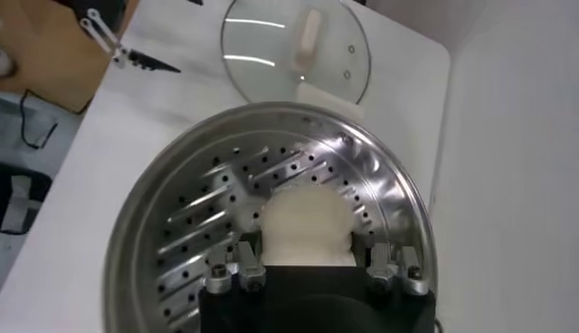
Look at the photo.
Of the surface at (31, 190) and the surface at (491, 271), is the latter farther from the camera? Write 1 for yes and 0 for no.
0
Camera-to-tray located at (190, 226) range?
30.4 centimetres
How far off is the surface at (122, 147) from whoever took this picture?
43.7 centimetres
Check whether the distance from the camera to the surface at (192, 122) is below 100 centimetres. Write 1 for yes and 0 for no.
1
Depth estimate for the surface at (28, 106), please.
88.7 centimetres
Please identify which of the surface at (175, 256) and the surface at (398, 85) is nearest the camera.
the surface at (175, 256)
